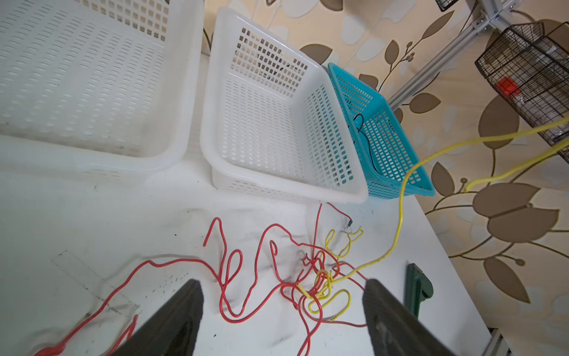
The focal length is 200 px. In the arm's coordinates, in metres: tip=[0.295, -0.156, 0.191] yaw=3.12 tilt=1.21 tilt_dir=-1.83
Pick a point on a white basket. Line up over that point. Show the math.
White basket: at (277, 146)
Where the gripper would land: (194, 325)
Gap right in the image ≈ 0.085 m
Gap up in the image ≈ 0.286 m
Image right, in the arm's axes = (cos(yaw), sin(yaw)) = (cos(3.12), sin(3.12)) = (-1.000, 0.022)
Image up, in the arm's axes = (-sin(yaw), cos(yaw)) = (-0.022, -1.000)
Move = gap right × image right + gap up × image up = 0.085 × (-1.000, 0.022) + 0.286 × (-0.022, -1.000) = (-0.091, -0.284) m
New position = tip + move = (0.295, -0.156) + (-0.091, -0.284) = (0.204, -0.440) m
Distance to move = √((-0.091)² + (-0.284)²) = 0.298 m
Lined up before the move (within 0.02 m)? 0.298 ≥ 0.02, so no
